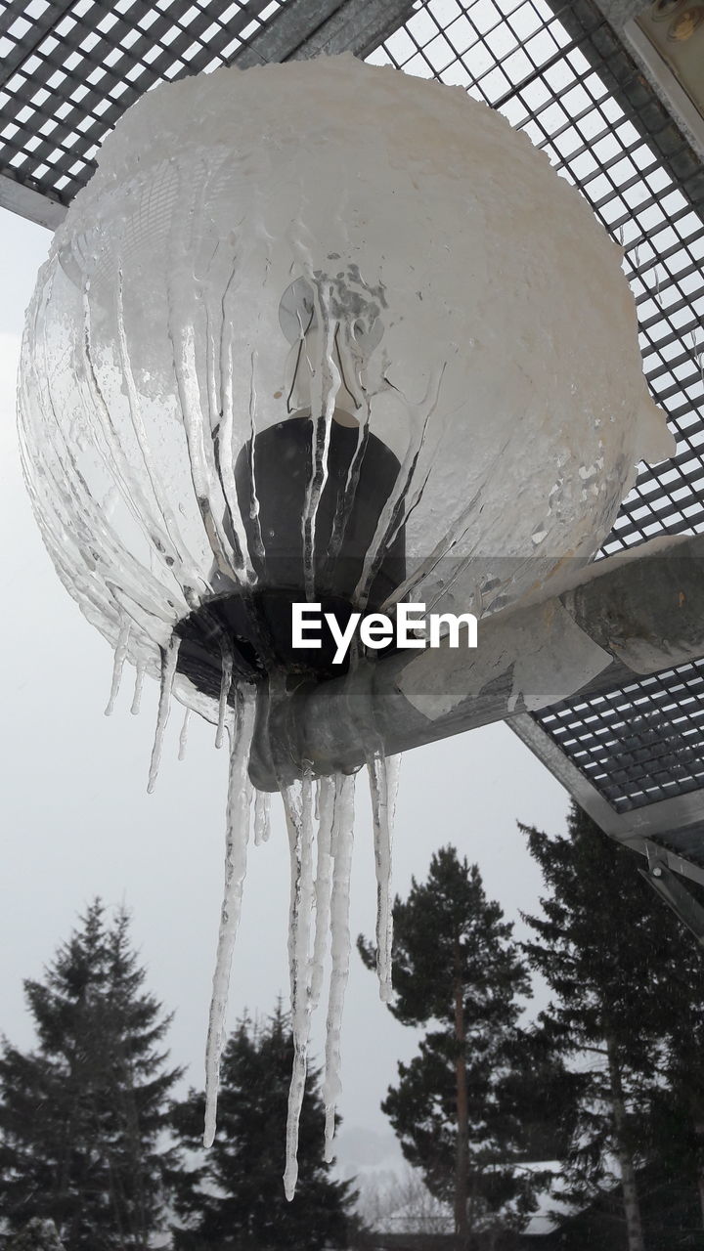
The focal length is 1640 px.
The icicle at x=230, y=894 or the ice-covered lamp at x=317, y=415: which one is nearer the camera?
ice-covered lamp
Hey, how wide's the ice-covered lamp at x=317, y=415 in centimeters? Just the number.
31.4
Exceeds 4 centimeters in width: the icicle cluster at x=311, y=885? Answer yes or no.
Yes
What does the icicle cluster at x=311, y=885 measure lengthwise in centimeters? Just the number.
28.2
